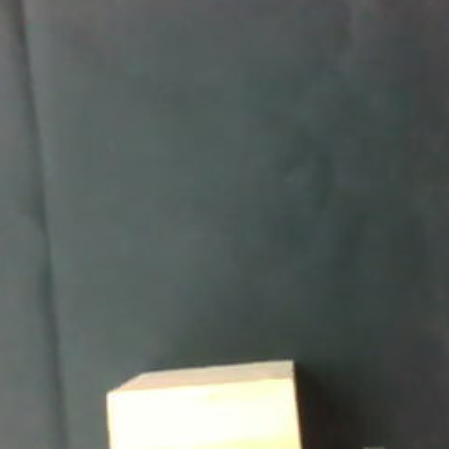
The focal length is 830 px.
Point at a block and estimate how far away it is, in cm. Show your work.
Location: (206, 426)
Endpoints: (109, 435), (299, 419)
Apparent size = sqrt((299 - 109)^2 + (435 - 419)^2) = 191 px
Physical size: about 6.2 cm
Distance from the camera = focal length * physical size / apparent size = 830 * 6.2 / 191 = 26.9 cm
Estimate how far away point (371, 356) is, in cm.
31.7
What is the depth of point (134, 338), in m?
0.327
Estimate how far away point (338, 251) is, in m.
0.322
